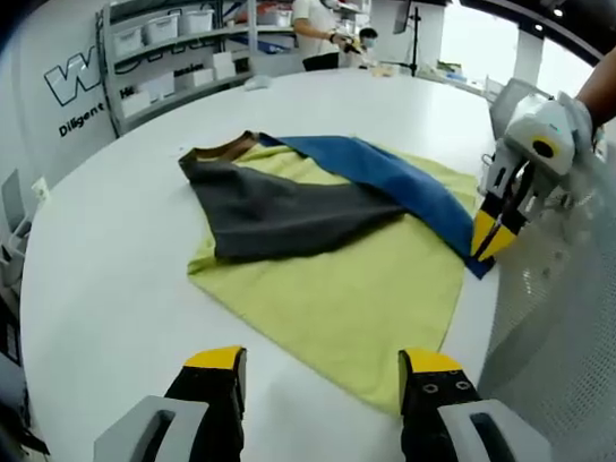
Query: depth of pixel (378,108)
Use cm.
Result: 61.5 cm
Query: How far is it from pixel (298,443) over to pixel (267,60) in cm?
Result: 167.7 cm
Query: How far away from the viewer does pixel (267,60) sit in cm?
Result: 123.4 cm
